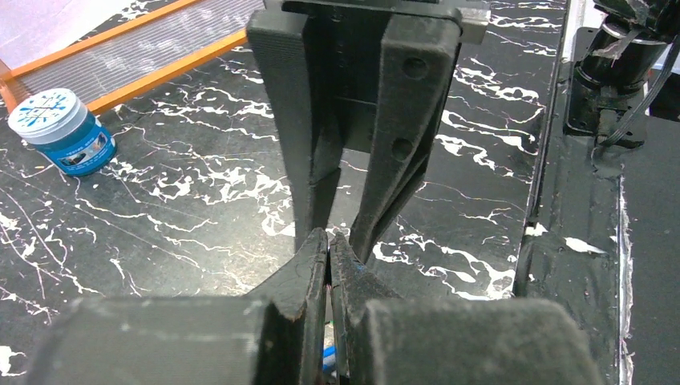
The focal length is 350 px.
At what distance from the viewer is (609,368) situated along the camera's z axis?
0.230 m

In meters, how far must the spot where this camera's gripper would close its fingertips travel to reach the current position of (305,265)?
0.049

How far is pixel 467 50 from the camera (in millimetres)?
449

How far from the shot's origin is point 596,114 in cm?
35.6

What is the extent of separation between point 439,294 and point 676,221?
0.691 ft

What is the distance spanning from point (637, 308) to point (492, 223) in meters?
0.113

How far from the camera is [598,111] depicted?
35.6cm

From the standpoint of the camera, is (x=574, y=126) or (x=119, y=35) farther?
(x=119, y=35)

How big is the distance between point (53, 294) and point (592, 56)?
0.576m

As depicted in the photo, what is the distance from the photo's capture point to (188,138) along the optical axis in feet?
1.308

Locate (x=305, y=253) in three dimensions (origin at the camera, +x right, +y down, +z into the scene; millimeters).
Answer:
(-9, 19, 111)

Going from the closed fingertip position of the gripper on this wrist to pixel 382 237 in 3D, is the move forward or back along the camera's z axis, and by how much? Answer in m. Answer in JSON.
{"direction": "forward", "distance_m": 0.153}

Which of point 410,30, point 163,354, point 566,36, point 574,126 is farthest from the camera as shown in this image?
point 566,36

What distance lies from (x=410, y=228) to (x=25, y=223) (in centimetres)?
38.1

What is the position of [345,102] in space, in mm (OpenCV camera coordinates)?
(5, -42, 155)

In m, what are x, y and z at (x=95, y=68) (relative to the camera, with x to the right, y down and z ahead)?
(-0.331, -0.177, 0.477)

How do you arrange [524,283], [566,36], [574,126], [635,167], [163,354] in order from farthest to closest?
[566,36], [574,126], [635,167], [524,283], [163,354]

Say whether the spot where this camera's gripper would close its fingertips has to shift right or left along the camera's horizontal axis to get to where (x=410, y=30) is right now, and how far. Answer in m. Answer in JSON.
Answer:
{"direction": "right", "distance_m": 0.026}

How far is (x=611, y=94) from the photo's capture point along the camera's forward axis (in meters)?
0.368

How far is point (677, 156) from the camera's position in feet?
1.059

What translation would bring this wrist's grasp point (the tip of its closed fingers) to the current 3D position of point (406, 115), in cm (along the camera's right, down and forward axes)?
(2.7, -4.5, -3.0)

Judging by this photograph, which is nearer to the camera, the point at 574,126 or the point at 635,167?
the point at 635,167

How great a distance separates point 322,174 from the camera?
167 millimetres

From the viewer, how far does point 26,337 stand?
27.7 centimetres

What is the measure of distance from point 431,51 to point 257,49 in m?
0.059

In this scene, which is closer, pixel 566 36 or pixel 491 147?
pixel 491 147

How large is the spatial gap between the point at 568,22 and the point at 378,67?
1.615ft
